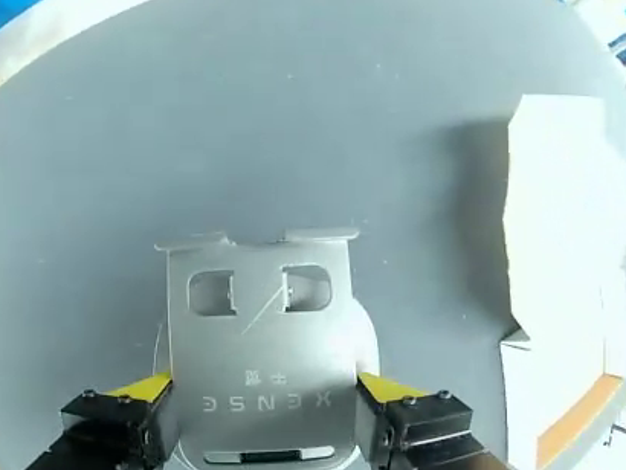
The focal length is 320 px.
1. How far does the camera sit from the stand seen at 260,359 (metres)? Format: JSON
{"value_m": 0.097}
2. distance camera point 57,51
I need it in metres. Format: JSON
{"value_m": 0.209}
3. What's the depth to point 174,441 (metres)? Format: JSON
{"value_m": 0.084}
4. How far away does point 38,309 sit from the point where this was shot (metres)? Format: JSON
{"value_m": 0.181}
5. Is it point 426,344 or point 327,411 that's farther from the camera? Format: JSON
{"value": "point 426,344"}
6. From where this photo was taken, how far away is point 351,443 (metres)? Format: JSON
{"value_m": 0.096}
